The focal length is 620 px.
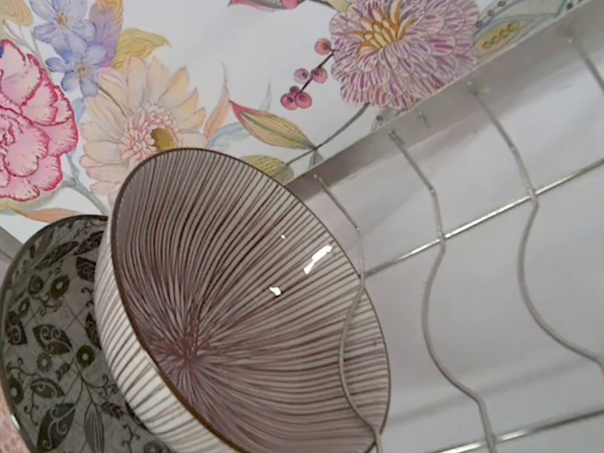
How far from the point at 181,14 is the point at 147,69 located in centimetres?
4.9

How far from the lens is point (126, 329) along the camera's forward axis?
0.537ft

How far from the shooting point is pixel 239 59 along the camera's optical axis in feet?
1.344

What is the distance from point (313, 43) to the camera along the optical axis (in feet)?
1.315

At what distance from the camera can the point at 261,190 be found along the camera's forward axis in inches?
9.82

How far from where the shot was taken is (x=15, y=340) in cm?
23.6

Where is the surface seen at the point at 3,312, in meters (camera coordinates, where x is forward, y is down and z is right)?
(0.195, 0.027, -0.102)

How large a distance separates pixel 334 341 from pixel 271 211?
5.4 cm

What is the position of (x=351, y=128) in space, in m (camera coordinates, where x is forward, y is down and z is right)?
(0.436, -0.065, 0.029)

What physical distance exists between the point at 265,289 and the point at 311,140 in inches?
8.13

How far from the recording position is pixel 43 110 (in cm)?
44.6

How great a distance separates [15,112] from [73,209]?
97mm

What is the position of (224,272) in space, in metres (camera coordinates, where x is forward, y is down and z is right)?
(0.254, 0.017, -0.034)

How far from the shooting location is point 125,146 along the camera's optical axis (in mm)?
462

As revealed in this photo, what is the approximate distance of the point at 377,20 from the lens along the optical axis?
1.273 feet

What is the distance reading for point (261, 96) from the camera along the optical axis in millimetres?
426

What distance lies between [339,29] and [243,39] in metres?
0.061

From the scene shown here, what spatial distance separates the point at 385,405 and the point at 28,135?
1.201ft
